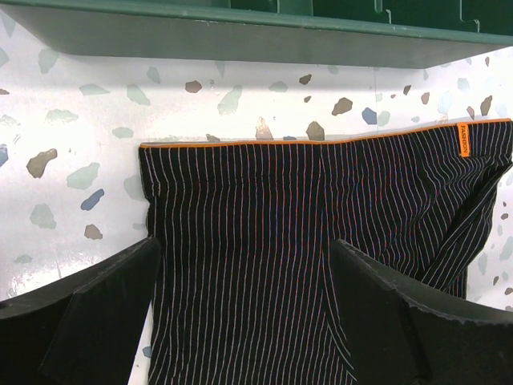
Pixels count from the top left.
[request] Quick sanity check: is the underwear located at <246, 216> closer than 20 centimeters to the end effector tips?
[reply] Yes
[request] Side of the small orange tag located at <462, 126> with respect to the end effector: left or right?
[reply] Right
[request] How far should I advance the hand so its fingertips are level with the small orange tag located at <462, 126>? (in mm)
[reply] 136 millimeters
